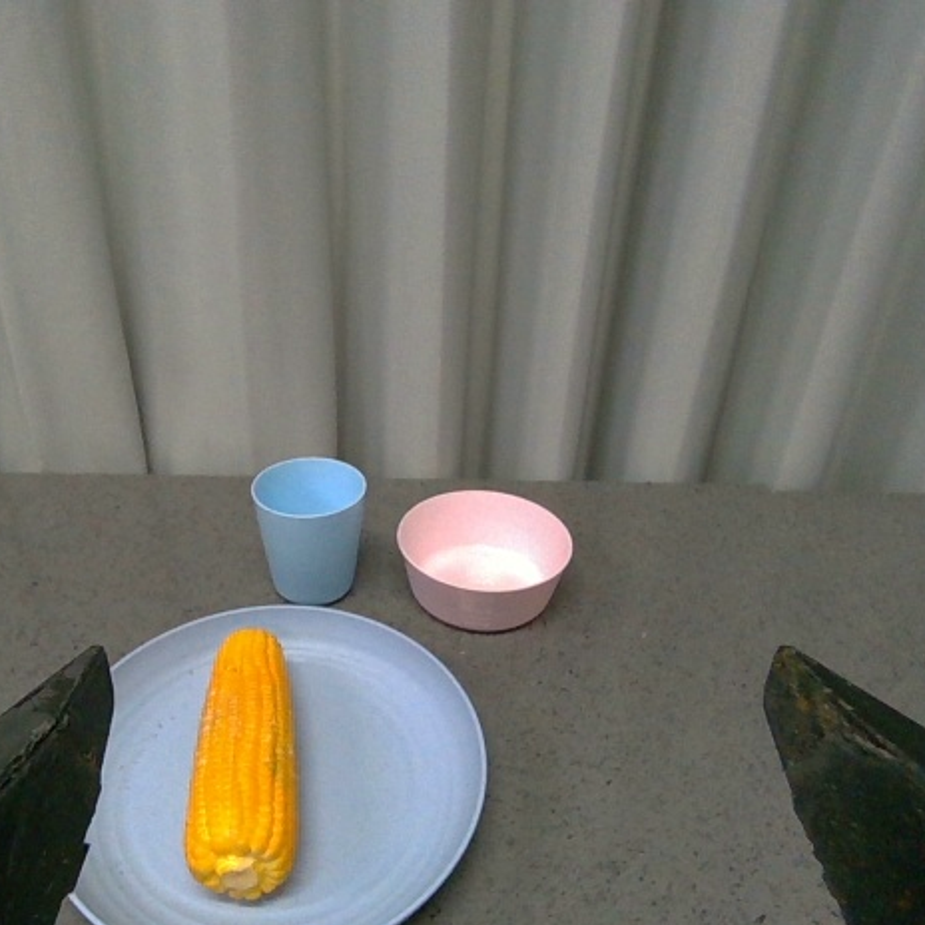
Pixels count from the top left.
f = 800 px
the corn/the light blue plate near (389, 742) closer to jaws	The corn
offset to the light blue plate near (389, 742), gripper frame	9 mm to the right; 274 mm down; 236 mm forward
